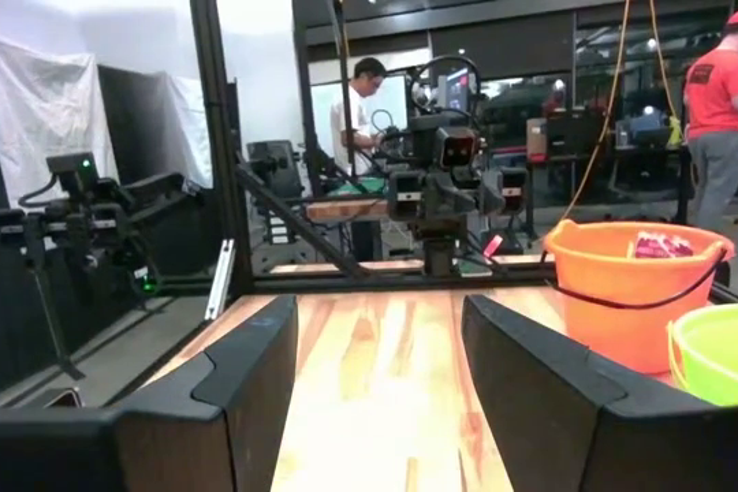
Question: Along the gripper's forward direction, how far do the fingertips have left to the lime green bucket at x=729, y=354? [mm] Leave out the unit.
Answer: 181

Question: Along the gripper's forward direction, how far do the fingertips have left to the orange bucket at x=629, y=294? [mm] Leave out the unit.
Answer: 272

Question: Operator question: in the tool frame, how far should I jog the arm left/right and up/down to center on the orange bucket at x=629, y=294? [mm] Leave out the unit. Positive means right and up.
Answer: [249, -130]

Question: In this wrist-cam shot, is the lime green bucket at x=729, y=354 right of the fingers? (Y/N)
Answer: Y

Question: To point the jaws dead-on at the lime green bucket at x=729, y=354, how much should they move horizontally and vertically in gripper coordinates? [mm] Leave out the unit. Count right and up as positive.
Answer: [270, -134]

